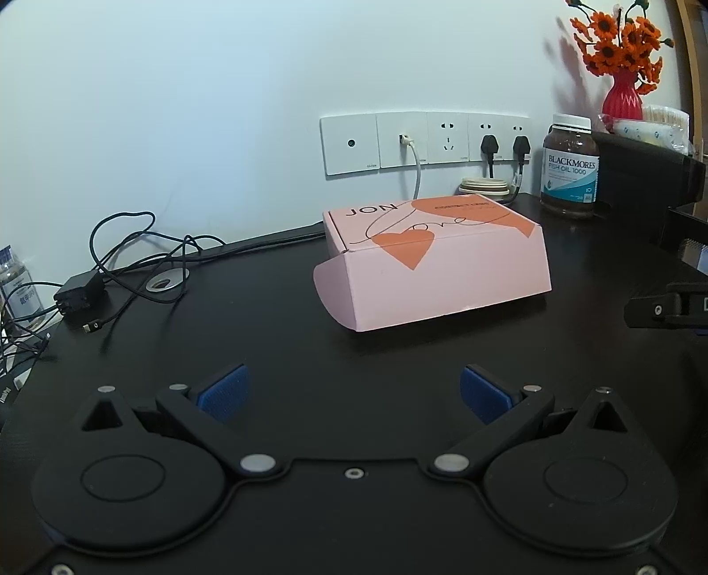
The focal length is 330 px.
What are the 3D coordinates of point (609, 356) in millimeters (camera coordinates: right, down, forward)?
(184, 49, 183)

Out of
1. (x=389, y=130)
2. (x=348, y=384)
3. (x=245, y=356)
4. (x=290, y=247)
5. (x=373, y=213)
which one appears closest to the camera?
(x=348, y=384)

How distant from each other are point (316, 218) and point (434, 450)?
1.337 feet

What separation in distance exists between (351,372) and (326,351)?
0.095ft

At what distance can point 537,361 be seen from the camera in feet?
0.64

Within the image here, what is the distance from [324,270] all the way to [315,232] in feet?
0.65

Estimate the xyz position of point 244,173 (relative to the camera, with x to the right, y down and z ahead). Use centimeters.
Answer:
(-15.8, -16.6, 43.7)

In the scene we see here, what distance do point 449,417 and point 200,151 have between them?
0.45m

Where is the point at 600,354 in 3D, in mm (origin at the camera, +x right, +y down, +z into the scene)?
(177, 47, 186)

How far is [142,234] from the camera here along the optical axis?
41.5cm

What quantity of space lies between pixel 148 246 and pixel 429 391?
0.45 metres

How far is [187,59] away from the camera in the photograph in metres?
0.34

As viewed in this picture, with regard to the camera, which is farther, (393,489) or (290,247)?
(290,247)

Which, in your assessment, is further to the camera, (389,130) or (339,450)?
(389,130)

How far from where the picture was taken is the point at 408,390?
0.622ft

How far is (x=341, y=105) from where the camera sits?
0.44m

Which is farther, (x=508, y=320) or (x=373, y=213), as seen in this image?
(x=373, y=213)

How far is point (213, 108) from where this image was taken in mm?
384

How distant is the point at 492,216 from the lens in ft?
0.89

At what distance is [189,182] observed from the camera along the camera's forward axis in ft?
1.36

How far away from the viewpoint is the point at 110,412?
0.243 ft

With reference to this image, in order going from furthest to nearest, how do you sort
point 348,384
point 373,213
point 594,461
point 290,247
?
1. point 290,247
2. point 373,213
3. point 348,384
4. point 594,461

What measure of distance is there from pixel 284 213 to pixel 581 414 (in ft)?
1.52
